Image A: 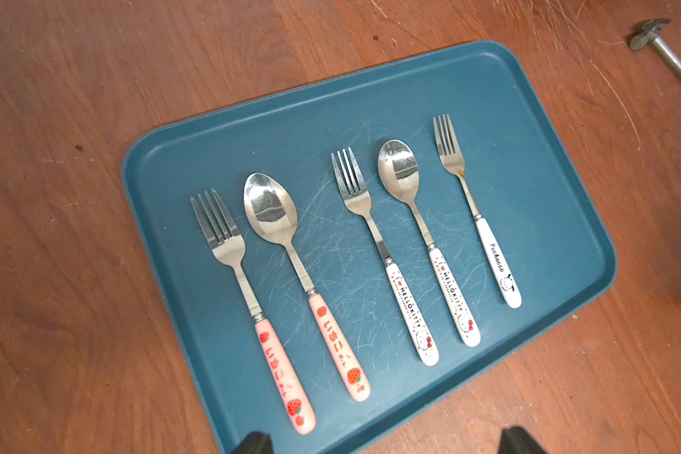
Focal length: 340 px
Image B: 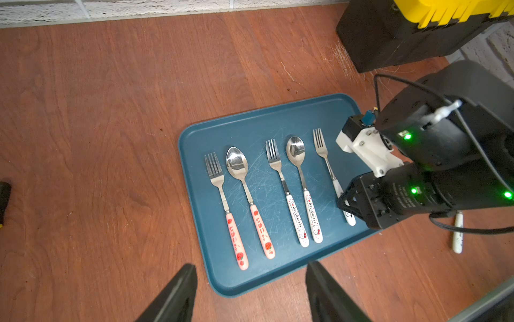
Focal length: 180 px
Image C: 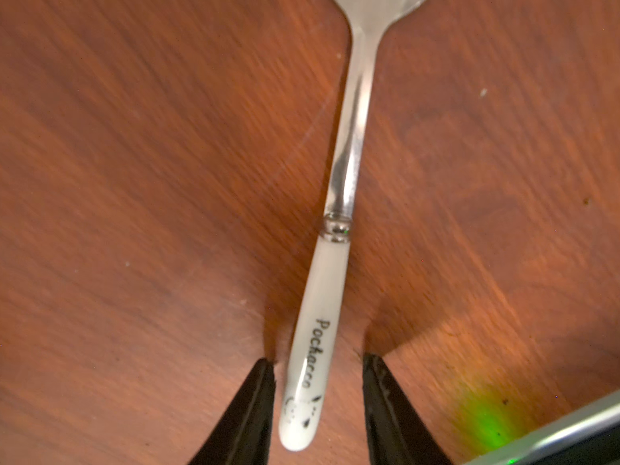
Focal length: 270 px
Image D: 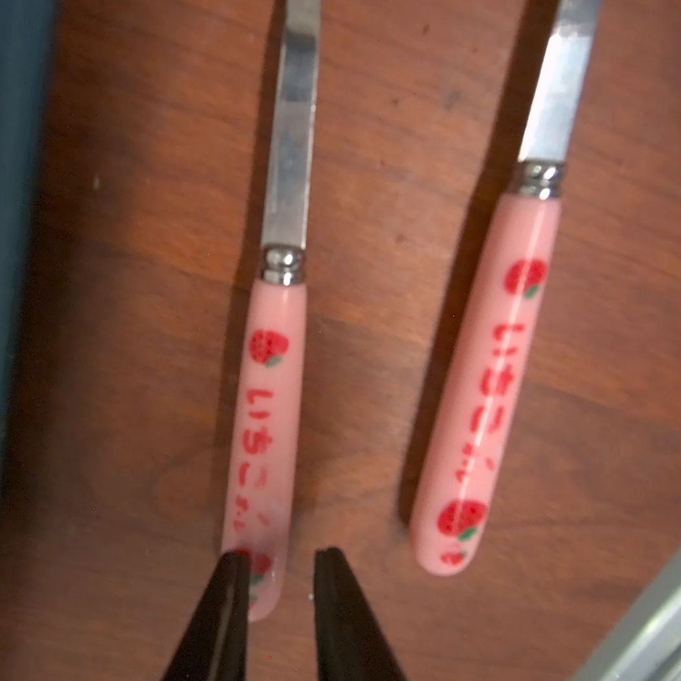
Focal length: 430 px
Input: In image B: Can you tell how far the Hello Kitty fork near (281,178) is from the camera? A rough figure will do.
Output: Looks like 33 cm.
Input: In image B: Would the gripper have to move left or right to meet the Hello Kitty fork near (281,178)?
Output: That's right.
